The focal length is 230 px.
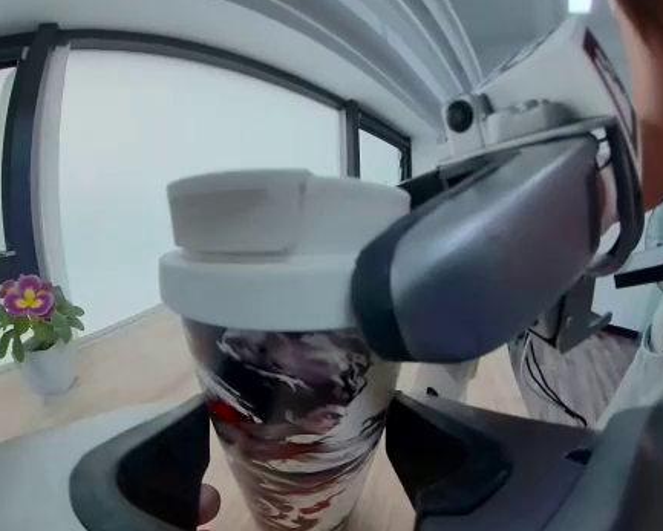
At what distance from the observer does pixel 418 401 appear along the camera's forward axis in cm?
8.8

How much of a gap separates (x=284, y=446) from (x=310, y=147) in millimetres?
1449

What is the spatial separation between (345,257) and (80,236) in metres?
1.015

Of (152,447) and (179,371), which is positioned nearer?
(152,447)

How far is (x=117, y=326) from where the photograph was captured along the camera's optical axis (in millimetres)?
340

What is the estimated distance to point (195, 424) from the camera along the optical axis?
0.072m

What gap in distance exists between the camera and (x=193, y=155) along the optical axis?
825 millimetres

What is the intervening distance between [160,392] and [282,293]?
27.8cm

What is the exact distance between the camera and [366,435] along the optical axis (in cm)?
7.8

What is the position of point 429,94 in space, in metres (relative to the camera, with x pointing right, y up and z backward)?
(0.759, 1.270, -1.500)

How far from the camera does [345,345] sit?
0.058 m

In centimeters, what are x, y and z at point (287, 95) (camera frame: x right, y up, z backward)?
(-21.4, 95.0, -112.5)

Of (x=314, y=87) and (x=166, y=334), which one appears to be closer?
(x=166, y=334)

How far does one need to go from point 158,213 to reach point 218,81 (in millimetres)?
678

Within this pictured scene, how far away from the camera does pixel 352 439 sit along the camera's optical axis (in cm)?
7.3

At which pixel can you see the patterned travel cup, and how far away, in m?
(293, 394), 0.059 m

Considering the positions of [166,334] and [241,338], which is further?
[166,334]

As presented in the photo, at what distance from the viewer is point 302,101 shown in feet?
3.968
